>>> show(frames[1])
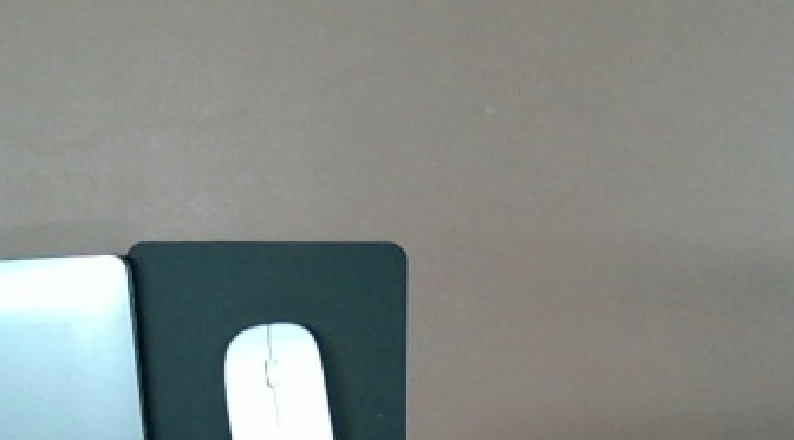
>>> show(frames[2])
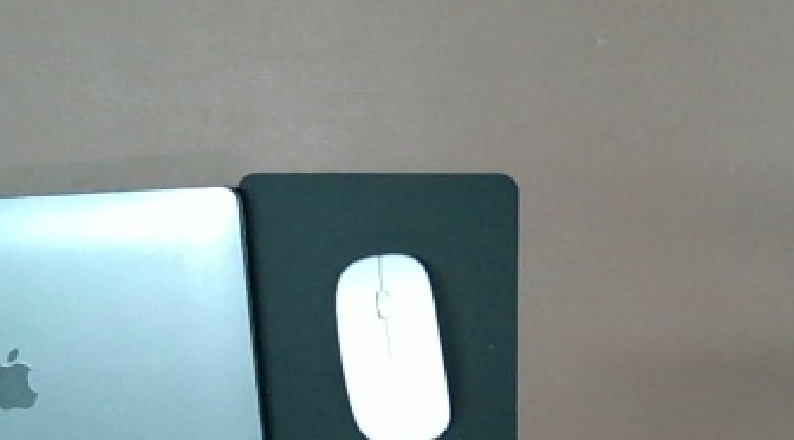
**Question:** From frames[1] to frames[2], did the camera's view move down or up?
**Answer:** down

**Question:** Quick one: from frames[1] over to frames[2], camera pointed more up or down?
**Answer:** down

